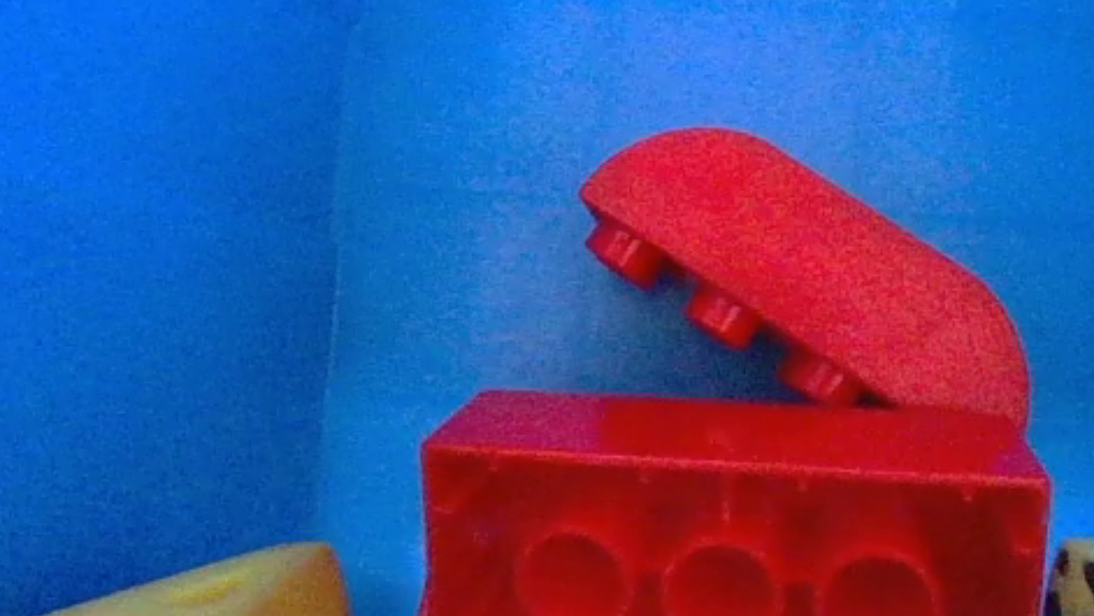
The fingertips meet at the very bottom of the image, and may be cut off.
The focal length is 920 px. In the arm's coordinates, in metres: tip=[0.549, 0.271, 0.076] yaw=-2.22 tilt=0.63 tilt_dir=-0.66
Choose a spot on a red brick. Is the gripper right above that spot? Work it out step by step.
Red brick: pixel (728, 582)
Spot straight below the gripper: (695, 591)
Error right in the image ~ 0.004 m
Error up in the image ~ 0.000 m
Image right, in the arm's axes = (cos(yaw), sin(yaw)) = (cos(-2.22), sin(-2.22)) = (-0.605, -0.797)
Image up, in the arm's axes = (-sin(yaw), cos(yaw)) = (0.797, -0.605)
Move = error right * image right + error up * image up = 0.004 * (-0.605, -0.797) + 0.000 * (0.797, -0.605) = (-0.002, -0.003) m
Target = tip + move = (0.549, 0.271) + (-0.002, -0.003) = (0.547, 0.268) m
Length of the move = sqrt((-0.002)**2 + (-0.003)**2) = 0.004 m
Lined up (within 0.02 m)? 0.004 < 0.02, so yes
